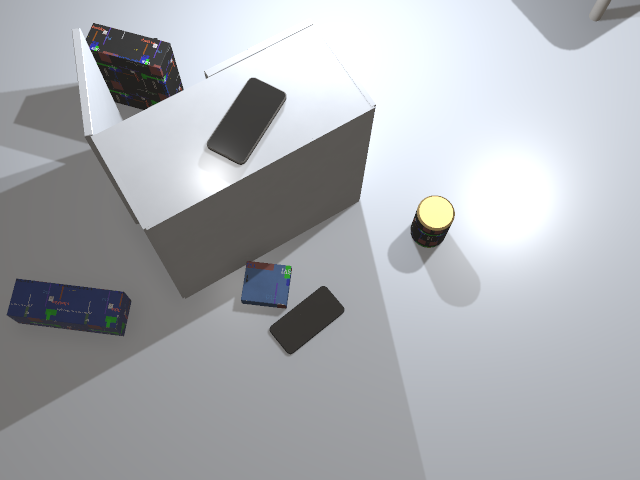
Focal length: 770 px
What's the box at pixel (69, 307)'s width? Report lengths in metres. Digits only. 0.08
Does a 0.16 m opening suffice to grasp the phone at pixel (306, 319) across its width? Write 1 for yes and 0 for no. 1
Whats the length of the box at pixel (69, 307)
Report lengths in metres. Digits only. 0.22
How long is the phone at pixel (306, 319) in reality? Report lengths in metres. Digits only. 0.14
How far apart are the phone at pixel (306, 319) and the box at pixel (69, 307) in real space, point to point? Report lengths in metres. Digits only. 0.45
